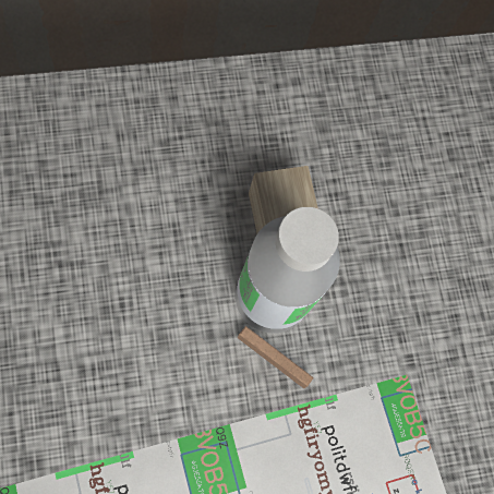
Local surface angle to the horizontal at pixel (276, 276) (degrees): 66
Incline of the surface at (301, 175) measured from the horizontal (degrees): 0
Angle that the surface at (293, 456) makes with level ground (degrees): 0
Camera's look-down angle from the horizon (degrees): 72
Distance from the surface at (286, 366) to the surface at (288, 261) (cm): 11.6
